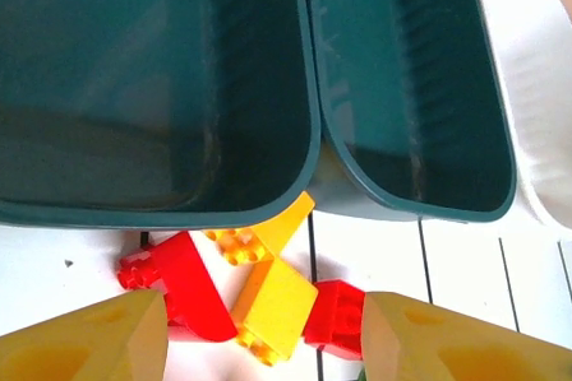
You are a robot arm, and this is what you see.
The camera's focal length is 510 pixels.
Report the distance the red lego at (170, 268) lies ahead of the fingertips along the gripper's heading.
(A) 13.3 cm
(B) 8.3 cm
B
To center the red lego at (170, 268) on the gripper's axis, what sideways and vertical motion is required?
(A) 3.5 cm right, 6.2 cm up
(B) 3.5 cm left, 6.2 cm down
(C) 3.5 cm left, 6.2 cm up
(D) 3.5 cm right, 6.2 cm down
B
